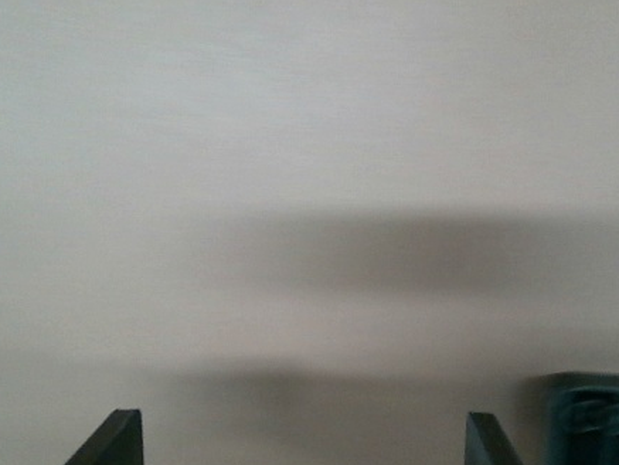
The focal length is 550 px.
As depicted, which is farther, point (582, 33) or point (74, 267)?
point (74, 267)

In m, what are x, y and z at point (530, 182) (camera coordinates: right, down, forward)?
(0.085, -0.019, 0.206)

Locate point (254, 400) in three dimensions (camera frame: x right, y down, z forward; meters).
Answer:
(-0.022, 0.069, 0.231)

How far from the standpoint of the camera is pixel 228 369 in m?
0.230

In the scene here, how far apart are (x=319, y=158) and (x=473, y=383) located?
0.358 feet

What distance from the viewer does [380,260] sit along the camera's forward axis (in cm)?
21.7

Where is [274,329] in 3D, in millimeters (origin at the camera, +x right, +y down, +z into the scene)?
(-14, 39, 226)

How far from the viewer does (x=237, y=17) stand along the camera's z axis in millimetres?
210

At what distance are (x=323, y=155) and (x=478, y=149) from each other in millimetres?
60

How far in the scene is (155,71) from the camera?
217 mm

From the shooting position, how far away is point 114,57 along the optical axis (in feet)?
0.714

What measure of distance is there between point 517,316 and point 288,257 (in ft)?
0.308

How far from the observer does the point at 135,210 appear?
225 mm

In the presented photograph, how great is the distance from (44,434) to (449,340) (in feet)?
0.579

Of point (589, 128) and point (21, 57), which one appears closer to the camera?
point (589, 128)

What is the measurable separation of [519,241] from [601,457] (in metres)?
0.084

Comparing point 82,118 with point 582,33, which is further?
point 82,118

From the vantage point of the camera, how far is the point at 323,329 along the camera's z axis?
22.3 centimetres

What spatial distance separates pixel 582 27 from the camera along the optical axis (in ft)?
0.643

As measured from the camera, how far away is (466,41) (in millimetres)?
202
